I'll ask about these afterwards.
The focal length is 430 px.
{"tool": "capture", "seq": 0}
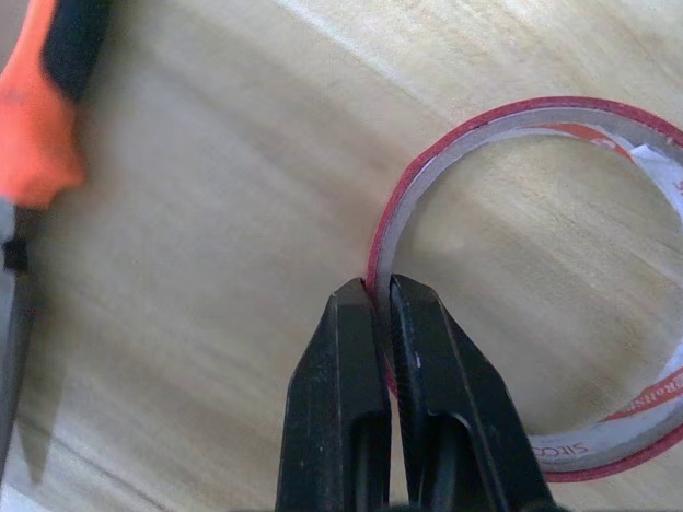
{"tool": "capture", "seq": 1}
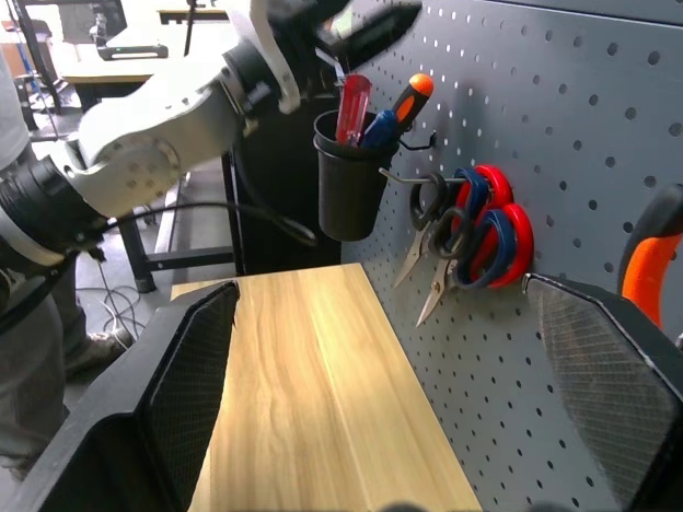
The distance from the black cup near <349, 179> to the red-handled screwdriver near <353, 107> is 0.06 m.
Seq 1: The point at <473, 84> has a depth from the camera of 0.31 m.
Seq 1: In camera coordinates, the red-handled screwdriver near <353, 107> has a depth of 0.34 m.
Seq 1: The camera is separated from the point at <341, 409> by 0.45 m.
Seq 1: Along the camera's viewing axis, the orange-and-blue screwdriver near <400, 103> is 0.35 m out.
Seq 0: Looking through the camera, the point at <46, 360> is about 0.11 m away.
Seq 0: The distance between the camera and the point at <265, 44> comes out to 0.10 m.
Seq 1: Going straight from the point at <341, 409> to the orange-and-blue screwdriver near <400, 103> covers 0.31 m.
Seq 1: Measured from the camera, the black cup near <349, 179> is 0.38 m away.
